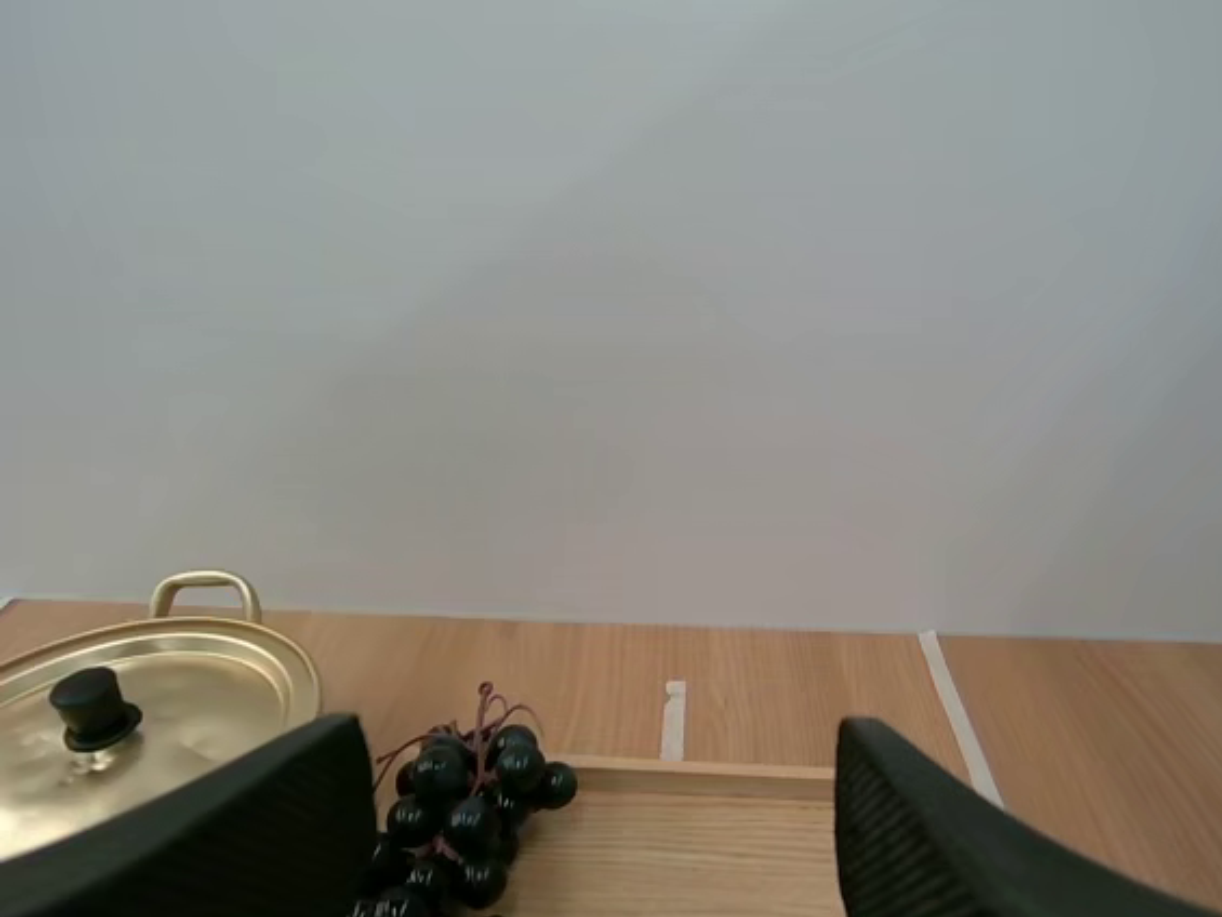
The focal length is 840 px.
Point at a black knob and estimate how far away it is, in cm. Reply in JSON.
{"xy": [89, 701], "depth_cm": 33.0}
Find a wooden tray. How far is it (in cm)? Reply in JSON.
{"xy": [671, 902], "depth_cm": 35.9}
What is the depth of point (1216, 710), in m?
0.495
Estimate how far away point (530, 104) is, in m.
0.410
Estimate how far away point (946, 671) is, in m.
0.521
